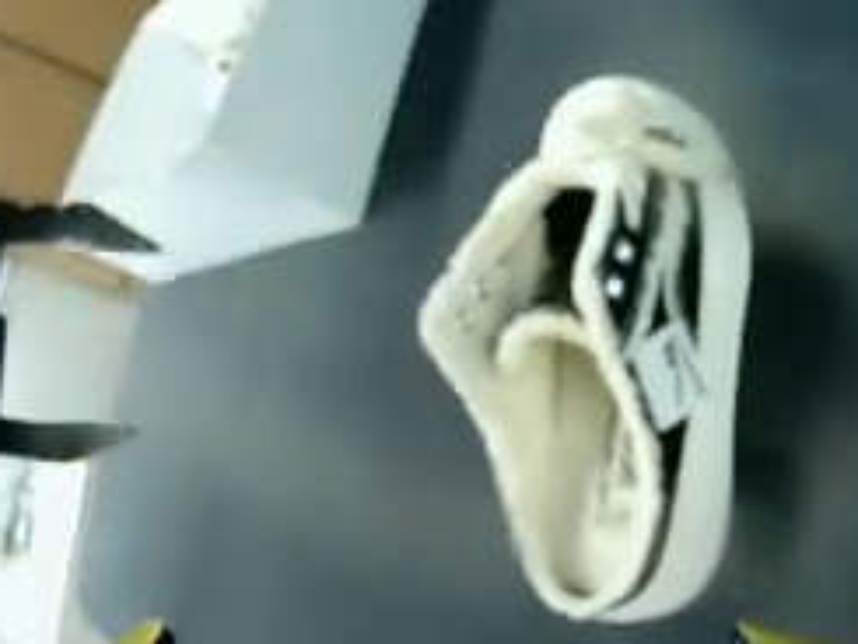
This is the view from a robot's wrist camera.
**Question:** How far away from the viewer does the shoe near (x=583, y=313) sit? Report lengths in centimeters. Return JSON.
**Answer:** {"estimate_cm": 24.9}

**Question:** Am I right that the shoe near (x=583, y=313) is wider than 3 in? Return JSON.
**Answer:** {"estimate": true}

